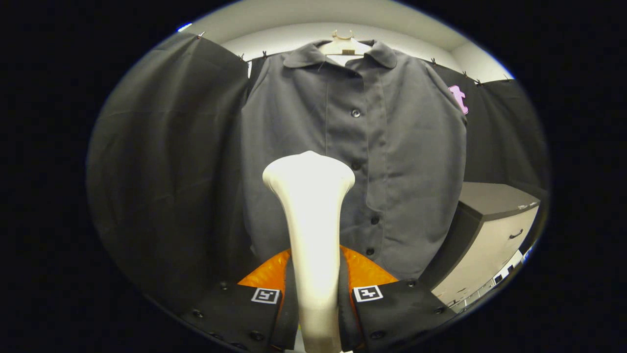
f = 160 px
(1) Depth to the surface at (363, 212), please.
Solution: 25.6cm, roughly.
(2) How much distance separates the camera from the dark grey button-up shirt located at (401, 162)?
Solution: Depth: 24.8cm.
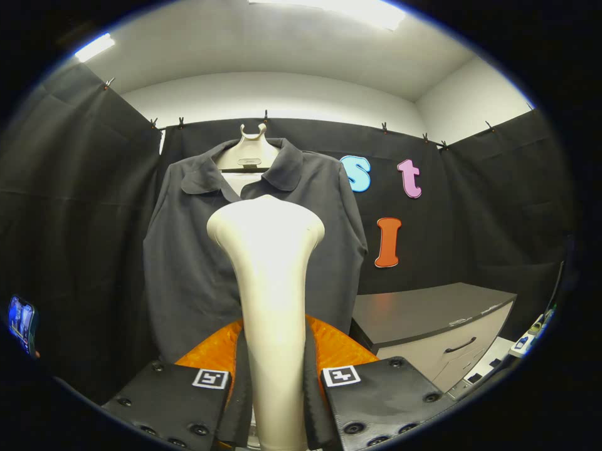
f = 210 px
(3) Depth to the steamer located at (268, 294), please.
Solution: 11.0cm, roughly.
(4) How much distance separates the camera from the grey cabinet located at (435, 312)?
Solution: Depth: 38.0cm.
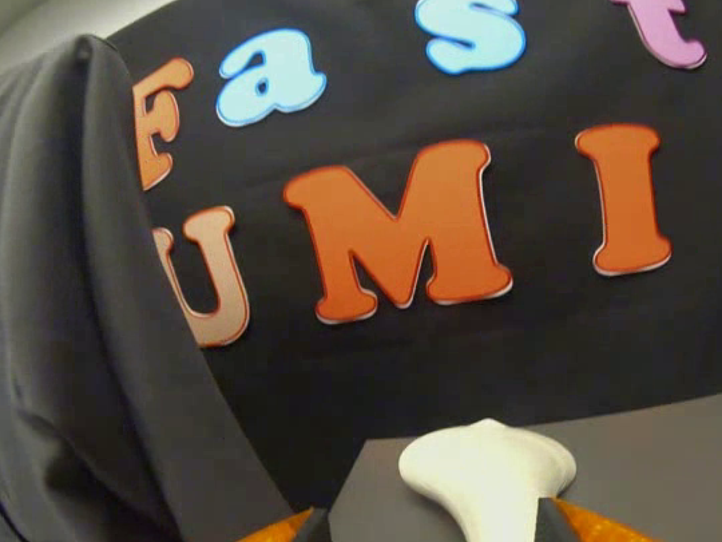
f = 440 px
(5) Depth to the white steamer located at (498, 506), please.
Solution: 18.5cm, roughly.
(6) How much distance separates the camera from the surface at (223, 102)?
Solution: Depth: 88.4cm.
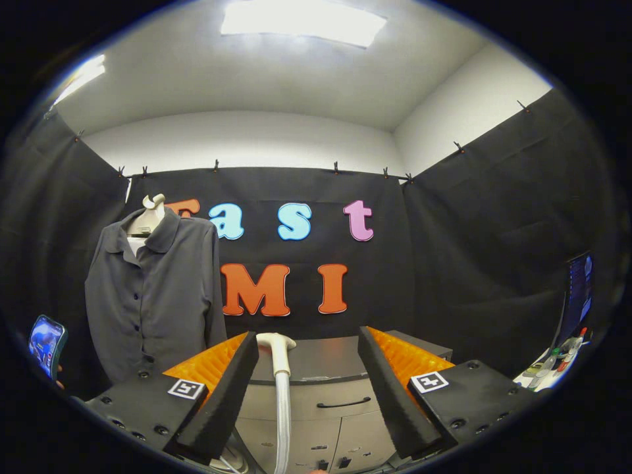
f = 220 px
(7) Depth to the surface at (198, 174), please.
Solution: 137.4cm, roughly.
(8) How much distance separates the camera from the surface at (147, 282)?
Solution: Depth: 42.9cm.
